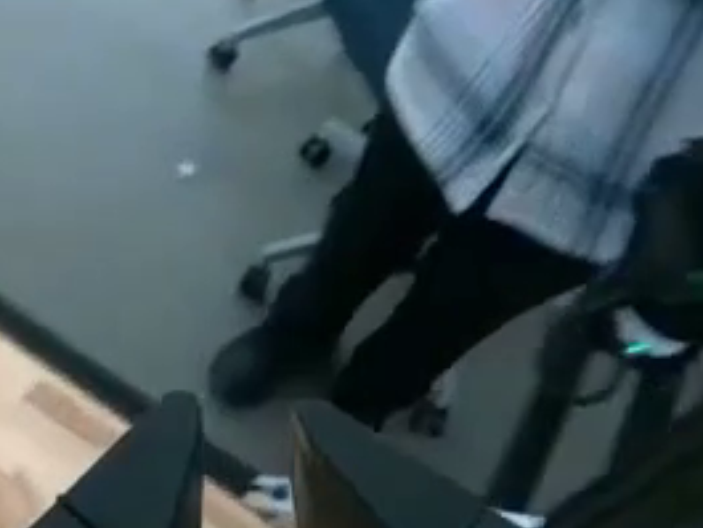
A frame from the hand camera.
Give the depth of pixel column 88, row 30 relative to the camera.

about 1780 millimetres

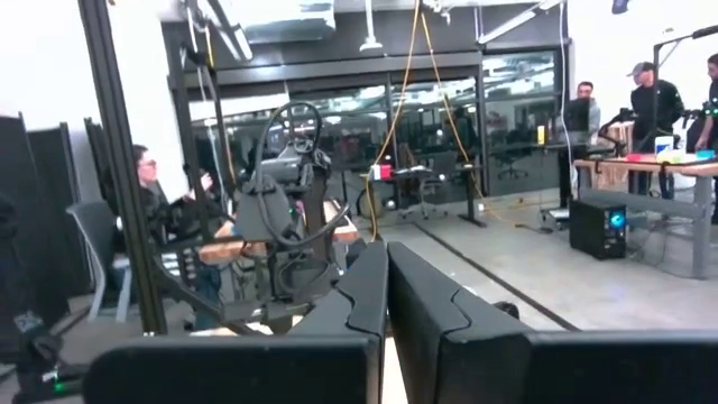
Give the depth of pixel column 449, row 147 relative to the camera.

about 4895 millimetres

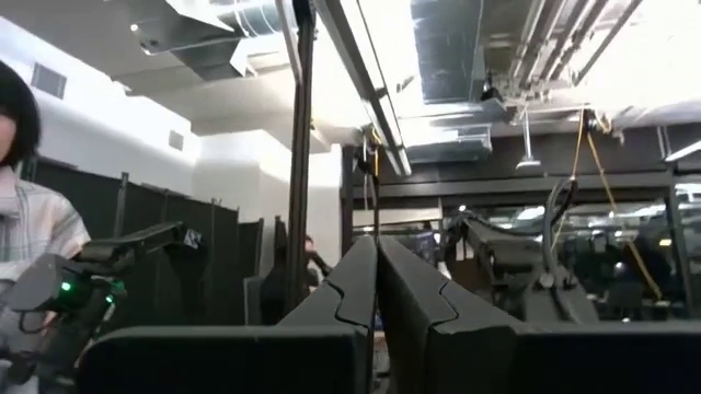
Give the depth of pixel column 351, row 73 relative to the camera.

about 2321 millimetres

